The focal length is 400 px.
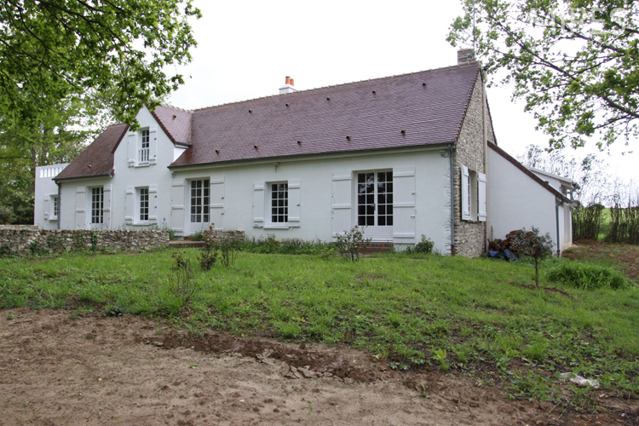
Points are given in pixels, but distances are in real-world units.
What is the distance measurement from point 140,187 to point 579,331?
1580 cm

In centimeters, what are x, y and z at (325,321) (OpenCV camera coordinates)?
(7, 130, 481)

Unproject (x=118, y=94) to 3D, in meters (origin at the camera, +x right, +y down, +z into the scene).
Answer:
(-4.01, -2.35, 8.01)

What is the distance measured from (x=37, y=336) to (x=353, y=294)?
3.95 metres

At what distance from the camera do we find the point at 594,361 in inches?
155

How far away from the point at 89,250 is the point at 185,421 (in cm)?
938

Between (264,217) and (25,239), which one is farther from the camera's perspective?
(264,217)

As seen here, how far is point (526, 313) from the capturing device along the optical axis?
5.34 m

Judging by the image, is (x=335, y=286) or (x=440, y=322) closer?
(x=440, y=322)

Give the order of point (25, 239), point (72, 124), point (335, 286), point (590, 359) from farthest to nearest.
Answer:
point (72, 124)
point (25, 239)
point (335, 286)
point (590, 359)

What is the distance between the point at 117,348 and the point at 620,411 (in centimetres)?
454

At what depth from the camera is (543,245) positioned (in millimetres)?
7180

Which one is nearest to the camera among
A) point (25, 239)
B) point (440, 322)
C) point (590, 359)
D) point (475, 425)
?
point (475, 425)

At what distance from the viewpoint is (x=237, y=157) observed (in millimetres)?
13945

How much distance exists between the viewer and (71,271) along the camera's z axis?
7555mm

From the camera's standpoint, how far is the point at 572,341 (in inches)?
174

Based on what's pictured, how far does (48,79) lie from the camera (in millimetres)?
8258

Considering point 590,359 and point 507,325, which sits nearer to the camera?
point 590,359

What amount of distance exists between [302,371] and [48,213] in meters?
21.7

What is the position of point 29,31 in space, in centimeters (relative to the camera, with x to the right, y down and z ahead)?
(-525, -328, 728)

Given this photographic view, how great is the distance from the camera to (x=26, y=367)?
12.3 ft

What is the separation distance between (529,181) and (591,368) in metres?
10.4

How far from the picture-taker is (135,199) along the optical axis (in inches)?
647
